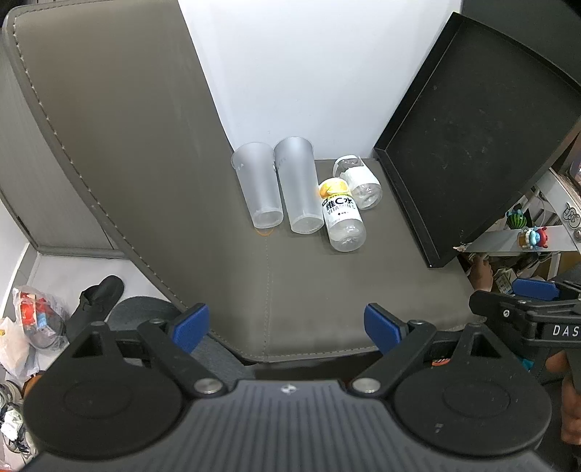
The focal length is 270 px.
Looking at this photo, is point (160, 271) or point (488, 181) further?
point (488, 181)

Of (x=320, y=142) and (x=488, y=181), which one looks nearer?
(x=488, y=181)

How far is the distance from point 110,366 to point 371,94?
0.606 metres

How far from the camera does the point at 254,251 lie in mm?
416

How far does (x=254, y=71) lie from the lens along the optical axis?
1.438 ft

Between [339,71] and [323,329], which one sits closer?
[323,329]

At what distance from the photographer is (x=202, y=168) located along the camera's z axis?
32.5 centimetres

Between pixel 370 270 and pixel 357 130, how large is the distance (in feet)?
1.101

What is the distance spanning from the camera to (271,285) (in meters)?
0.391

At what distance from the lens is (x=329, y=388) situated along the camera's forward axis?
61mm

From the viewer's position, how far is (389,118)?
541 millimetres

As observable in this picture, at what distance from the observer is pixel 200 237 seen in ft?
0.934

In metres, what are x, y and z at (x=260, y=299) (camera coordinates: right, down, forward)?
(-0.042, 0.069, 0.371)

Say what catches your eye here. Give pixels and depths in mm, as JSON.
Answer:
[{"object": "grey leather seat", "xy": [327, 291], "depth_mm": 394}, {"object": "white label", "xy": [360, 182], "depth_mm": 468}, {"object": "black tray", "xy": [472, 145], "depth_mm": 371}, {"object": "yellow vitamin label", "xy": [341, 214], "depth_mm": 417}]

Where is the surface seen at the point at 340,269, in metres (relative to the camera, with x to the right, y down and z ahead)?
(0.076, 0.032, 0.420)

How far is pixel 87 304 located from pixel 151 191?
76.7 centimetres

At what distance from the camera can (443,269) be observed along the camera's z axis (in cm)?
43.8

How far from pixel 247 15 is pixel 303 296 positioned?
0.485 m
